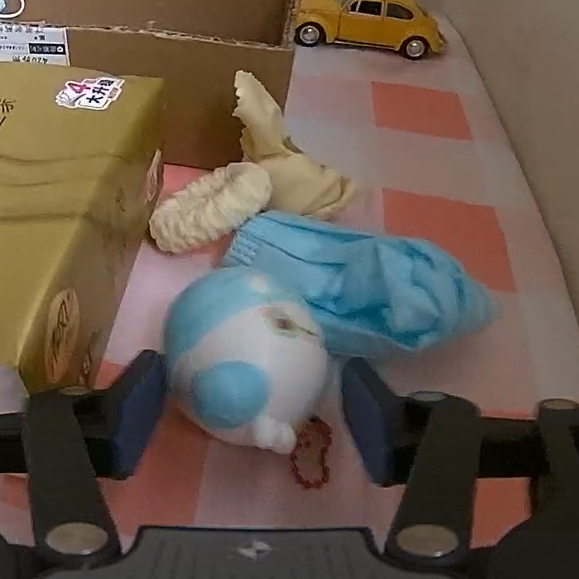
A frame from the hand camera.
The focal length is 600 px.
How much is the width of the blue-and-white plush toy, in meters? Return JSON. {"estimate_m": 0.045}
Order the blue-and-white plush toy and the cream scrunchie near [218, 202] by distance to the camera: which is closest? Return JSON. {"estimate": "blue-and-white plush toy"}
